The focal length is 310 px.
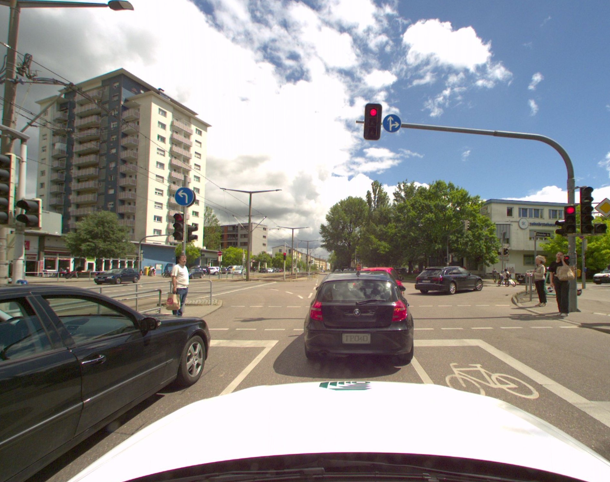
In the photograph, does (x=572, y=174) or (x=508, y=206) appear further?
(x=508, y=206)

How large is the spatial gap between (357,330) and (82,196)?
86.8 meters

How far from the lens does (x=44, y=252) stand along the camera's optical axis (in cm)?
4936

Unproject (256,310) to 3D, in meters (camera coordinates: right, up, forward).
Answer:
(-1.56, -2.34, 10.70)

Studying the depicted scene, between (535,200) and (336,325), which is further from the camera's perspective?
(535,200)

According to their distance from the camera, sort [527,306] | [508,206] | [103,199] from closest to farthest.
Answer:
[527,306]
[508,206]
[103,199]

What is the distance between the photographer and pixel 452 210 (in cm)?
3598

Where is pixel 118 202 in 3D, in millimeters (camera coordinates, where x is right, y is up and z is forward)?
(-37302, 7337, 69142)

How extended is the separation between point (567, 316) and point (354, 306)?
7198 mm

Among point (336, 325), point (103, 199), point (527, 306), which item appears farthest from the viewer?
point (103, 199)

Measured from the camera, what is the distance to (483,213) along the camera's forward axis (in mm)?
41409

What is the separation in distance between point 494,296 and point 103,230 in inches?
1908

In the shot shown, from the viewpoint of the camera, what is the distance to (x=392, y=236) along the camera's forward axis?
44.5 meters

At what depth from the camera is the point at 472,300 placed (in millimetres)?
12339

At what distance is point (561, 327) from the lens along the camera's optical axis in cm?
643

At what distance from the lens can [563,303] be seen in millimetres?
7785

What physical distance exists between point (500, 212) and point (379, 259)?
61.2 feet

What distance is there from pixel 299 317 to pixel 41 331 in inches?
273

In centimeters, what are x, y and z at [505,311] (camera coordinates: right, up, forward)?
(633, -217, 903)

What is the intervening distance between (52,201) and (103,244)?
43244 millimetres

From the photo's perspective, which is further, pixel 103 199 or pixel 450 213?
pixel 103 199

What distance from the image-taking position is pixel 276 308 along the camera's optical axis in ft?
36.5

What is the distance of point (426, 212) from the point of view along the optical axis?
1594 inches
